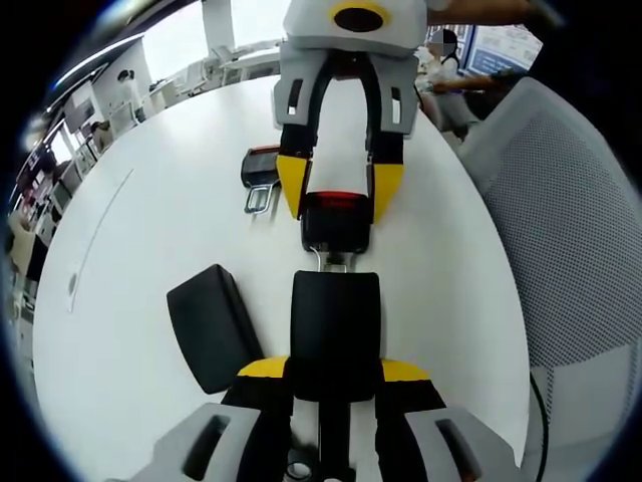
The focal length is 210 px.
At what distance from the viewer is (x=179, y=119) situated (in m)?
0.345

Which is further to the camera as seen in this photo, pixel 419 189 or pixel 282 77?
pixel 419 189

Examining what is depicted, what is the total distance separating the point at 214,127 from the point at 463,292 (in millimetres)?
433

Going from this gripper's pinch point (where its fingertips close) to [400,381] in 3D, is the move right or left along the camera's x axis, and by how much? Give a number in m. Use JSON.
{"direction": "right", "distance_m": 0.027}

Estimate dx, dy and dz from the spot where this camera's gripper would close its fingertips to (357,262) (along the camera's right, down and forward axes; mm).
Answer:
(16, -55, 46)

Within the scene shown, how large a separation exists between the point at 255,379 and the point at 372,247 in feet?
0.416

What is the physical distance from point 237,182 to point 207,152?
0.112 m

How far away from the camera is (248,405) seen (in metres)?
0.061

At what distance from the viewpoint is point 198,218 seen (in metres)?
0.185

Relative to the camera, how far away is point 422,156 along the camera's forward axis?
0.229m

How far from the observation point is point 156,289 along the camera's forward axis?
0.148 metres

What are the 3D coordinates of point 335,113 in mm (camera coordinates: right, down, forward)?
(6, -227, 282)

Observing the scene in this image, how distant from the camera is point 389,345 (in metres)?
0.132

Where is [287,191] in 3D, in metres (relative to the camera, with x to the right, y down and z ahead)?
(-0.032, -0.048, 0.148)

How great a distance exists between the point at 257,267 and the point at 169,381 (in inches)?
4.97

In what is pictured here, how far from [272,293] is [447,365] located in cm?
13.9

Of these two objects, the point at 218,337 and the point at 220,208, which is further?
the point at 220,208

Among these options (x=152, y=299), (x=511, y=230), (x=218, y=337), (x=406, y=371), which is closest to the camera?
(x=406, y=371)

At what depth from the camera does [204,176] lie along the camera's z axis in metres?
0.216

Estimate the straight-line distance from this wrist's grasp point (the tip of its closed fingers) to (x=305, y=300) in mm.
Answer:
39

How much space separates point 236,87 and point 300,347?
0.670 meters

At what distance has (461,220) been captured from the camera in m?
0.182

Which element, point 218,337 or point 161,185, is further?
point 161,185

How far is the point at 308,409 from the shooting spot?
0.112 m

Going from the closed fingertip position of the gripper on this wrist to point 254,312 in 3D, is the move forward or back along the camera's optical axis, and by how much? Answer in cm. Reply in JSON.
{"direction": "forward", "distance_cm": 2.7}

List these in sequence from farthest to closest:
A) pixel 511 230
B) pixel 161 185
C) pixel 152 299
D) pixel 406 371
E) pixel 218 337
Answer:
1. pixel 161 185
2. pixel 511 230
3. pixel 152 299
4. pixel 218 337
5. pixel 406 371

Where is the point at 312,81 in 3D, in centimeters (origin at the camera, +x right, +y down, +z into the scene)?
(-1.3, -12.0, 10.8)
